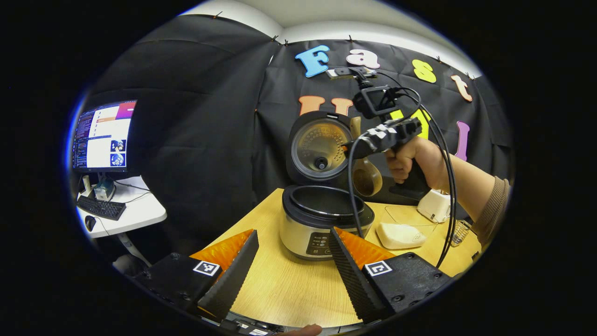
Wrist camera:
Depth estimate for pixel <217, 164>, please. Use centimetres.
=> In camera coordinates, pixel <217, 164> has a depth of 74.6 centimetres.
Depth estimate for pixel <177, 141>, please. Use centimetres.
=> In camera coordinates, pixel <177, 141> has a depth of 55.5 centimetres.
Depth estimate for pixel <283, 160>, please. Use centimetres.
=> In camera coordinates, pixel <283, 160> has a depth of 85.6 centimetres.
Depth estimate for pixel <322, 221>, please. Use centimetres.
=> In camera coordinates, pixel <322, 221> has a depth of 24.4 centimetres.
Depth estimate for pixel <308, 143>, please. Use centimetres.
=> In camera coordinates, pixel <308, 143> has a depth of 40.6 centimetres.
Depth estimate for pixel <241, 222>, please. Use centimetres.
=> In camera coordinates, pixel <241, 222> has a depth of 40.2 centimetres.
